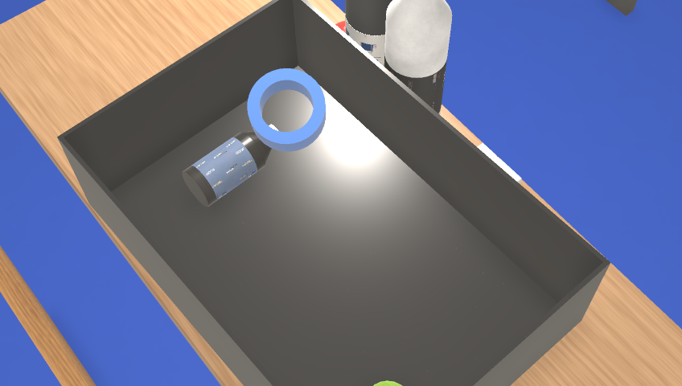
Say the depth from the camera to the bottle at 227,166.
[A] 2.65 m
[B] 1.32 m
[B] 1.32 m
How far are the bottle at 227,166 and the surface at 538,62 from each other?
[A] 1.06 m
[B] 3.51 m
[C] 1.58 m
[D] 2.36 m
[C] 1.58 m
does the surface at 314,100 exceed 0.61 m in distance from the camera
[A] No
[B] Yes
[B] Yes
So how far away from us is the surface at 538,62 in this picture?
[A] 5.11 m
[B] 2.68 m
[B] 2.68 m
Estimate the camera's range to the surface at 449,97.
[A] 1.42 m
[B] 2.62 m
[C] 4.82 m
[B] 2.62 m
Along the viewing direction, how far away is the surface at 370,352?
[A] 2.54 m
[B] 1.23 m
[B] 1.23 m
